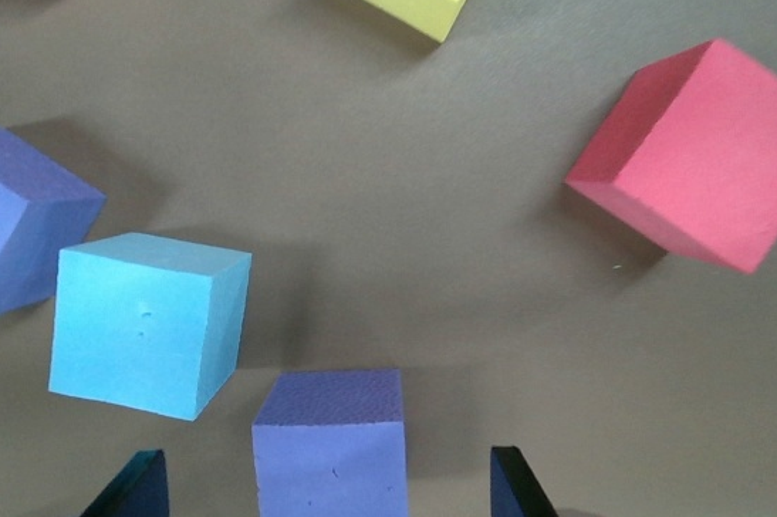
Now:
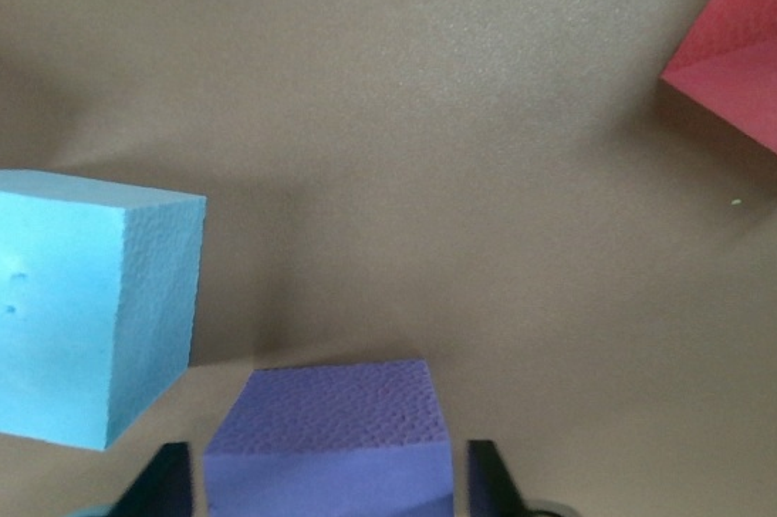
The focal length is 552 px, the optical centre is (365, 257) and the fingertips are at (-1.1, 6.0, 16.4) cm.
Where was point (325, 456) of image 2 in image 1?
[326, 429]
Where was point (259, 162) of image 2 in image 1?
[288, 231]
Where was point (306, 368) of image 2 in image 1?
[317, 372]
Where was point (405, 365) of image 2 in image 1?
[384, 372]
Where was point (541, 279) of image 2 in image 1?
[481, 316]
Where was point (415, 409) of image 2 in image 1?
[386, 402]
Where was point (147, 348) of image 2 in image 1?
[216, 358]
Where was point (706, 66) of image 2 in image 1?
[586, 183]
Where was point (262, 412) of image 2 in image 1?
[288, 401]
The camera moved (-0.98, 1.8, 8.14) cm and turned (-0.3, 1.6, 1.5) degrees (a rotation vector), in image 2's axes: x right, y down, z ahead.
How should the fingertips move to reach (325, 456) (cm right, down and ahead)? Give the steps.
Same point in image 1: (326, 429)
Lens distortion: small
Corrected for the turn = (326, 429) rotated by (0.3, -1.6, -1.5) degrees = (315, 427)
Parallax in y = 427 - 456 = -29 px
Pixels from centre = 427 - 257 = 170 px
Depth = (focal length * move down - pixels from centre * move ahead) / parallax = (552 * 1.8 - 170 * 8.14) / (-29) = (993.6 - 1383.8) / (-29) = -390.2 / (-29) = 13.5 cm
Right of the camera = (x - centre x) * depth / focal length = (325 - 365) * 13.5 / 552 = -1.0 cm
Down from the camera = (y - centre y) * depth / focal length = (456 - 257) * 13.5 / 552 = 4.9 cm
Offset = (right, down, depth) - fingertips = (-1.0, 4.9, 13.5) - (-1.1, 6.0, 16.4) = (0.1, -1.1, -2.9) cm
Is that point where the fingertips would close? maybe
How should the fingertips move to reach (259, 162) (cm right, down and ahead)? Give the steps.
Same point in image 1: (288, 231)
Lens distortion: small
Corrected for the turn = (288, 231) rotated by (0.3, -1.6, -1.5) degrees = (272, 230)
Parallax in y = 230 - 162 = 68 px
Pixels from centre = 230 - 257 = -27 px
Depth = (focal length * move down - pixels from centre * move ahead) / parallax = (552 * 1.8 - (-27) * 8.14) / 68 = (993.6 - (-219.78)) / 68 = 1213.38 / 68 = 17.8 cm
Right of the camera = (x - centre x) * depth / focal length = (259 - 365) * 17.8 / 552 = -3.4 cm
Down from the camera = (y - centre y) * depth / focal length = (162 - 257) * 17.8 / 552 = -3.1 cm
Offset = (right, down, depth) - fingertips = (-3.4, -3.1, 17.8) - (-1.1, 6.0, 16.4) = (-2.3, -9.1, 1.4) cm
Is that point where the fingertips would close? no
